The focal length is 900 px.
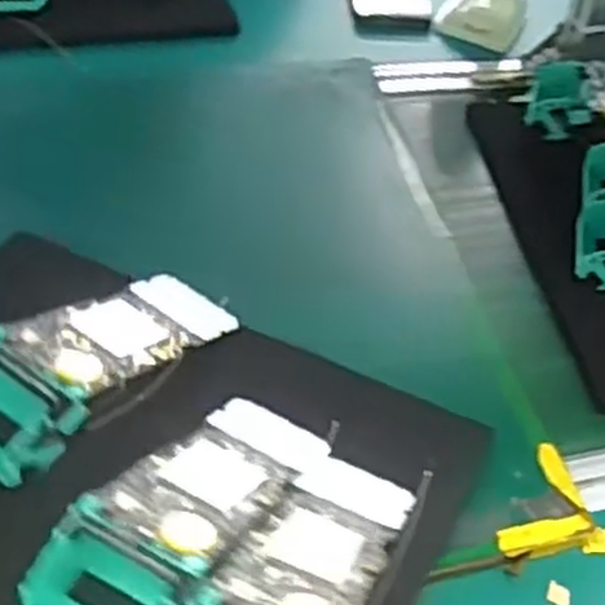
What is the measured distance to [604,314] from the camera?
0.667 meters

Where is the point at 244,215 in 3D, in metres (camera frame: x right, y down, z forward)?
(-0.051, -0.081, 0.935)

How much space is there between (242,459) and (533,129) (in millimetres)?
453

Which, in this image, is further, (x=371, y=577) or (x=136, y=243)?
(x=136, y=243)

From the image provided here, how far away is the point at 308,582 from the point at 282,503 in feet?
0.168

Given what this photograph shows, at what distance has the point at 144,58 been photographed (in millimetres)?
901

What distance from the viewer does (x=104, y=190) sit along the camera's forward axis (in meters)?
0.924

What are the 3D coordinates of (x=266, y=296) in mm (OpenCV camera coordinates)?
(-32, -2, 933)

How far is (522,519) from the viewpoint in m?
0.518

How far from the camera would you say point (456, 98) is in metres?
0.859

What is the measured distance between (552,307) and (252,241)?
353 mm

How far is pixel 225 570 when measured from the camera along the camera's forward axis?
0.442m

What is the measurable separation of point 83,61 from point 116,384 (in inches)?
17.24

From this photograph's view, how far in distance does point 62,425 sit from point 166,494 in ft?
0.244

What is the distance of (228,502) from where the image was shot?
0.480 meters

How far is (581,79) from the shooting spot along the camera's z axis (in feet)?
2.685

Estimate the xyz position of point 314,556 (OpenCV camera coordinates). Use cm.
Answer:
(0.6, 13.2, 46.3)

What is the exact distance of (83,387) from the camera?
518 mm

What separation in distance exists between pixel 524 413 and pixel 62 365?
0.927 feet
